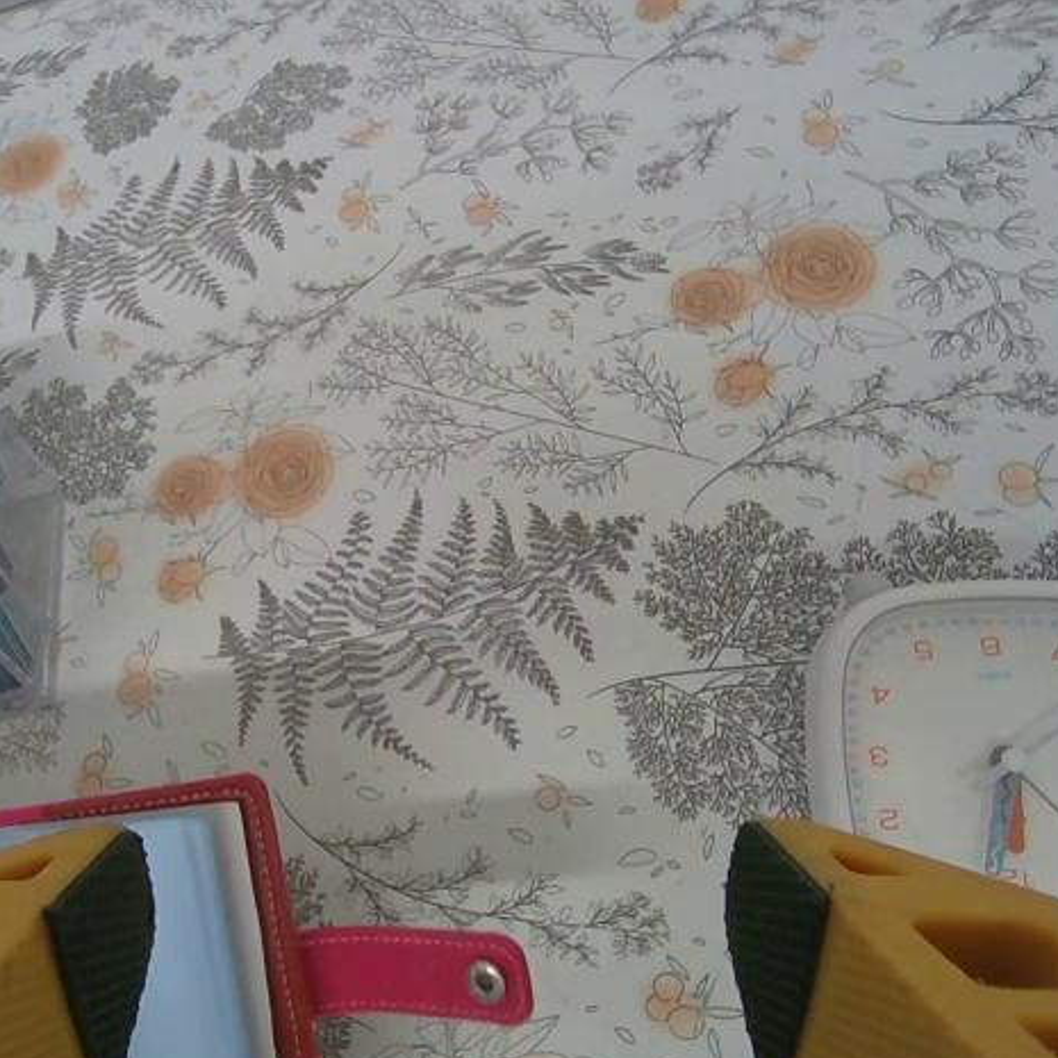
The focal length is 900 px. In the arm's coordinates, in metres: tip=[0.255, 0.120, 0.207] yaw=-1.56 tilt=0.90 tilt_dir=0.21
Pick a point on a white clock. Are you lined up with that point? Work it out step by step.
White clock: pixel (986, 713)
Spot straight below the gripper: (604, 914)
Offset right in the image ≈ 0.106 m
Offset up in the image ≈ 0.046 m
Image right, in the arm's axes = (cos(yaw), sin(yaw)) = (cos(-1.56), sin(-1.56)) = (0.011, -1.000)
Image up, in the arm's axes = (-sin(yaw), cos(yaw)) = (1.000, 0.011)
Move = offset right * image right + offset up * image up = 0.106 * (0.011, -1.000) + 0.046 * (1.000, 0.011) = (0.047, -0.105) m
Target = tip + move = (0.255, 0.120) + (0.047, -0.105) = (0.302, 0.015) m
Length of the move = sqrt(0.047^2 + (-0.105)^2) = 0.115 m
Lined up (within 0.02 m)? 0.115 >= 0.02, so no
